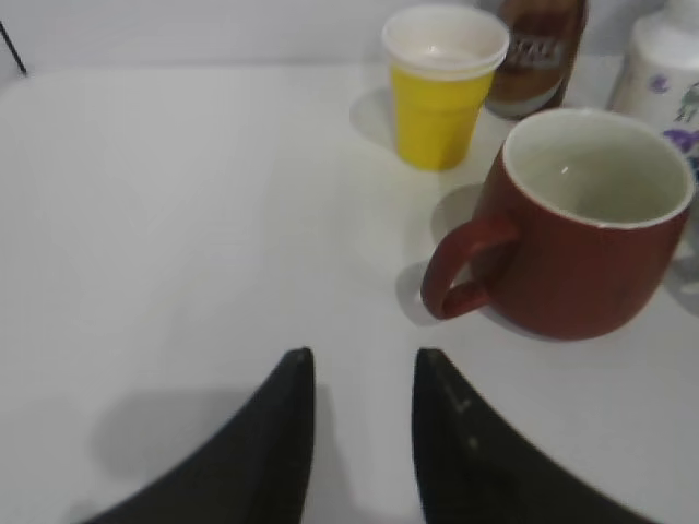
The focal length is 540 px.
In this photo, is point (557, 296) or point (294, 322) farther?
point (294, 322)

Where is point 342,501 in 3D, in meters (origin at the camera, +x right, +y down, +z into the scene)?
(-0.003, 0.102, 0.215)

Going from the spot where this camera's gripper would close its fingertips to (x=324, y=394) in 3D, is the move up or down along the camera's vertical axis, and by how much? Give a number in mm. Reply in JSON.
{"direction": "down", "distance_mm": 37}

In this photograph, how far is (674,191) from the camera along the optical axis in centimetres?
22.6

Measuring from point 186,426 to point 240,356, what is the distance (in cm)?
3.9

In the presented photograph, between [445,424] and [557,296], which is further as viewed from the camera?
[557,296]

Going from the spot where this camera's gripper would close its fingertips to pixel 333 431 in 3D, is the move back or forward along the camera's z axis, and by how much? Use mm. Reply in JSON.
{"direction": "forward", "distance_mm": 114}

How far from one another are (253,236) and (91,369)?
0.358ft

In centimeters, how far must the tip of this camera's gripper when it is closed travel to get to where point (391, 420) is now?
12.6

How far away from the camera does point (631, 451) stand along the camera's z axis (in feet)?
0.744

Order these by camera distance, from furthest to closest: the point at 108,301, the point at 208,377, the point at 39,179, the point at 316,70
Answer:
the point at 316,70 → the point at 39,179 → the point at 108,301 → the point at 208,377

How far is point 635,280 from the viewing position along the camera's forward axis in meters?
0.227

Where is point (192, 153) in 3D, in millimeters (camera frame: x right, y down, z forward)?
(-107, -62, 369)

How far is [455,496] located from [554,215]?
0.158 metres

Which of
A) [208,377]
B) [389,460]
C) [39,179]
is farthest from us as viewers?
[39,179]

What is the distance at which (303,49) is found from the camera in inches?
17.28

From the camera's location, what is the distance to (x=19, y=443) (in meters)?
0.232

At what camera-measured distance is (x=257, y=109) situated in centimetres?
40.3

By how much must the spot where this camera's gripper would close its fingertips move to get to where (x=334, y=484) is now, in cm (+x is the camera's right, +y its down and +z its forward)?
(-0.8, 6.6, 9.9)

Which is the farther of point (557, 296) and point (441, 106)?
point (441, 106)

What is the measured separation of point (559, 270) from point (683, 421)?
0.088 metres

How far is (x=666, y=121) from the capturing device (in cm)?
28.5

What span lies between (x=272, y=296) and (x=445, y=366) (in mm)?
189

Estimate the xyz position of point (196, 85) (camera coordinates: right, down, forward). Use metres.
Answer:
(-0.121, -0.125, 0.426)

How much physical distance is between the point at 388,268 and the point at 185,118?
0.667ft

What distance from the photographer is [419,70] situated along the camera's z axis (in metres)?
0.290

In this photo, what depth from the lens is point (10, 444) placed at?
232 mm
